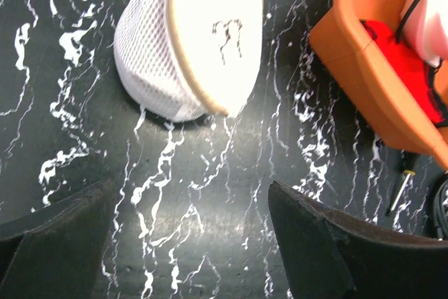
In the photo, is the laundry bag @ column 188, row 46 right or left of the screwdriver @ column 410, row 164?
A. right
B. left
B.
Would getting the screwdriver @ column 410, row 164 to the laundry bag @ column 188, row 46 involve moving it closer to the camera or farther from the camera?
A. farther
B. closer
B.
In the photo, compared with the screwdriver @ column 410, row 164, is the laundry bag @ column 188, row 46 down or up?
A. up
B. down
A.
